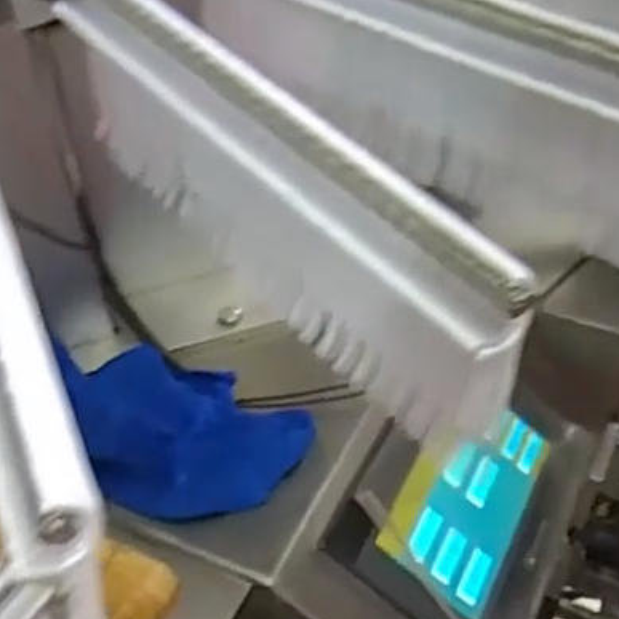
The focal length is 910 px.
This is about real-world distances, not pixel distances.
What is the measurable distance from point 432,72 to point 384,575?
1.033ft

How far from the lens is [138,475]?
51.4cm

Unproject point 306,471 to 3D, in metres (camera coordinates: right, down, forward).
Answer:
(-0.002, 0.097, 0.539)

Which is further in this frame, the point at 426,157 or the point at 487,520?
the point at 487,520

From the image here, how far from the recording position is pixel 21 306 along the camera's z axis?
0.689 feet

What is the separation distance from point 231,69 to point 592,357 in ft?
1.48

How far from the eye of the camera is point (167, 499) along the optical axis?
1.687ft

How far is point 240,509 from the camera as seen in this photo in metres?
0.53

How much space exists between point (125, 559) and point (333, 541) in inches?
7.15

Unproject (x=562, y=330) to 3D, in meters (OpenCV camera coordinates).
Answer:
(0.177, 0.015, 0.632)

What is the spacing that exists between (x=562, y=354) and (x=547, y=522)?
0.12 metres

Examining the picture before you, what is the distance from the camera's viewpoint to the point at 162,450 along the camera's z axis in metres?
0.52

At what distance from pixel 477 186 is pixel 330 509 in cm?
25.3

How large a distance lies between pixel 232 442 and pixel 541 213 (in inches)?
10.55

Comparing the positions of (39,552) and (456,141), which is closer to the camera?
(39,552)

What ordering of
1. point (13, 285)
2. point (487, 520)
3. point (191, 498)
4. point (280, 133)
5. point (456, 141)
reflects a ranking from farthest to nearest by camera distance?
point (487, 520) > point (191, 498) > point (456, 141) > point (280, 133) > point (13, 285)

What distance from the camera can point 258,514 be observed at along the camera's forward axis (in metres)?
0.53

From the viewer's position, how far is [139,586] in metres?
0.36

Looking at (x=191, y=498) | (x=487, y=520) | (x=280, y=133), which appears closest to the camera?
(x=280, y=133)

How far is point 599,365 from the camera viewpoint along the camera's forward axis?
25.49 inches

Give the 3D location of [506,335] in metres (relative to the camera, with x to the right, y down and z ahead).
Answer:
(0.047, 0.006, 0.217)

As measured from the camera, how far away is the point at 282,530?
52.8 centimetres

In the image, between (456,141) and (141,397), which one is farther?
(141,397)
